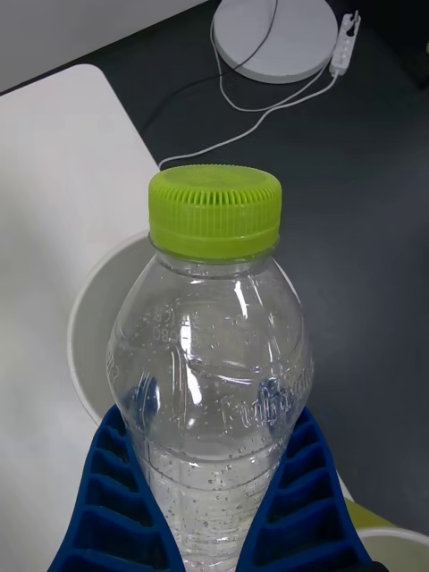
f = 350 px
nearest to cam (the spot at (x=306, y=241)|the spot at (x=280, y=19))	the spot at (x=306, y=241)
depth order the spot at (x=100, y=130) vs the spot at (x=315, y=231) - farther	the spot at (x=315, y=231)
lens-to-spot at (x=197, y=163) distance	4.8 ft
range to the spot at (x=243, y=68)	5.1 ft
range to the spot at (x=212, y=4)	5.6 ft
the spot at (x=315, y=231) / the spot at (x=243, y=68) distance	2.7 ft
